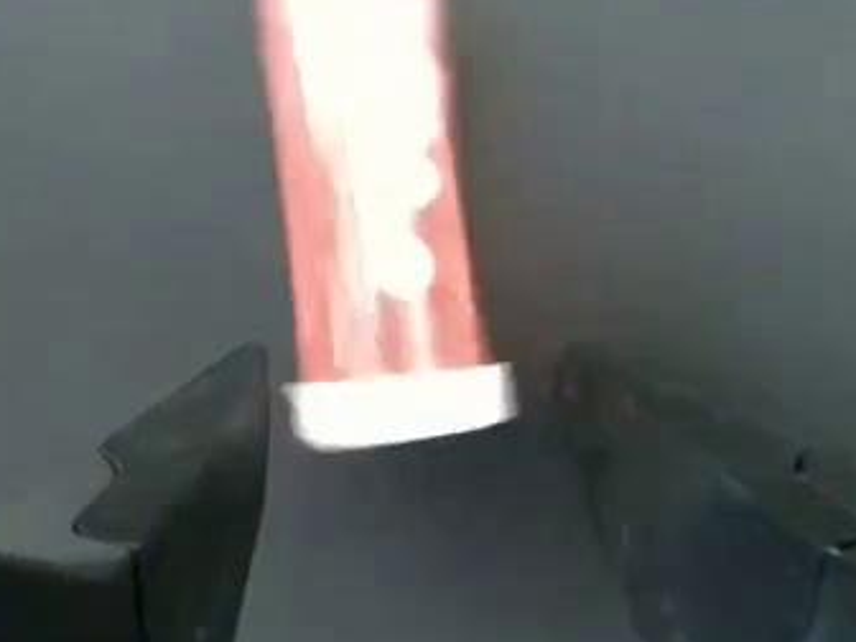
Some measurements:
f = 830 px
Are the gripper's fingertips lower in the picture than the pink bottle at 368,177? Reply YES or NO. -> YES.
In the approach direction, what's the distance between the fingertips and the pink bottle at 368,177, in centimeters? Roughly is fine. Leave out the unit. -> 1
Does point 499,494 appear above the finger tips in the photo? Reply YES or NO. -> NO.
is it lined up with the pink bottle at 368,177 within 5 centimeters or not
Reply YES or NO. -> YES.
